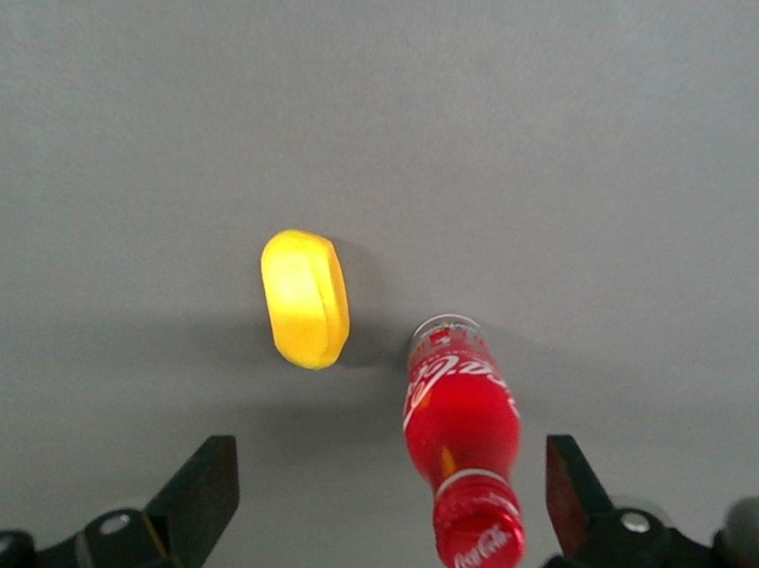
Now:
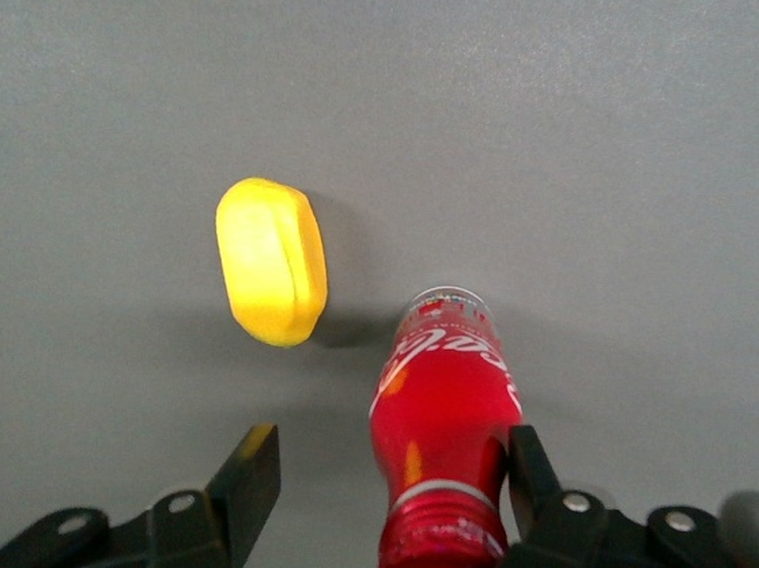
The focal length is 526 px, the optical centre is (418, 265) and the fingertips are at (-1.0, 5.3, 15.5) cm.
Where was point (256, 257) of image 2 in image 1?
[296, 297]
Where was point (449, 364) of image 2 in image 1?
[466, 385]
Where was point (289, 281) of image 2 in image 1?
[323, 316]
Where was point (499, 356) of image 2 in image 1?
[500, 375]
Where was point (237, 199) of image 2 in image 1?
[279, 249]
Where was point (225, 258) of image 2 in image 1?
[270, 298]
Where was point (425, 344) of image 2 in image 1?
[444, 369]
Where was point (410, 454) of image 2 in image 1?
[445, 453]
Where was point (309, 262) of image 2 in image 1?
[337, 300]
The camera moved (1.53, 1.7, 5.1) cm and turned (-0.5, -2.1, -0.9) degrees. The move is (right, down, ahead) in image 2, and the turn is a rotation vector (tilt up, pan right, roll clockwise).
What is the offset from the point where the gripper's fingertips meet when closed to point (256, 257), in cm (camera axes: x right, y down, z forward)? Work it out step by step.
Match in image 1: (296, 297)
Lens distortion: small
Corrected for the turn = (296, 297) rotated by (0.5, 2.1, 0.9) degrees = (316, 290)
Disparity in x = 316 - 256 = 60 px
Pixels from centre = 316 - 418 = -102 px
Depth = (focal length * move right - pixels from centre * move ahead) / disparity = (526 * 1.53 - (-102) * 5.1) / 60 = (804.78 - (-520.2)) / 60 = 1324.98 / 60 = 22.1 cm
Right of the camera = (x - centre x) * depth / focal length = (256 - 418) * 22.1 / 526 = -6.8 cm
Down from the camera = (y - centre y) * depth / focal length = (257 - 265) * 22.1 / 526 = -0.3 cm
From the fingertips = (right, down, depth) - fingertips = (-6.8, -0.3, 22.1) - (-1.0, 5.3, 15.5) = (-5.8, -5.6, 6.6) cm
Between the fingers? no
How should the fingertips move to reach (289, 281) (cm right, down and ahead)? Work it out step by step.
Match in image 1: (323, 316)
Lens distortion: small
Corrected for the turn = (323, 316) rotated by (0.5, 2.1, 0.9) degrees = (342, 310)
Disparity in x = 342 - 289 = 53 px
Pixels from centre = 342 - 418 = -76 px
Depth = (focal length * move right - pixels from centre * move ahead) / disparity = (526 * 1.53 - (-76) * 5.1) / 53 = (804.78 - (-387.6)) / 53 = 1192.38 / 53 = 22.5 cm
Right of the camera = (x - centre x) * depth / focal length = (289 - 418) * 22.5 / 526 = -5.5 cm
Down from the camera = (y - centre y) * depth / focal length = (281 - 265) * 22.5 / 526 = 0.7 cm
From the fingertips = (right, down, depth) - fingertips = (-5.5, 0.7, 22.5) - (-1.0, 5.3, 15.5) = (-4.5, -4.6, 7.0) cm
Between the fingers? no
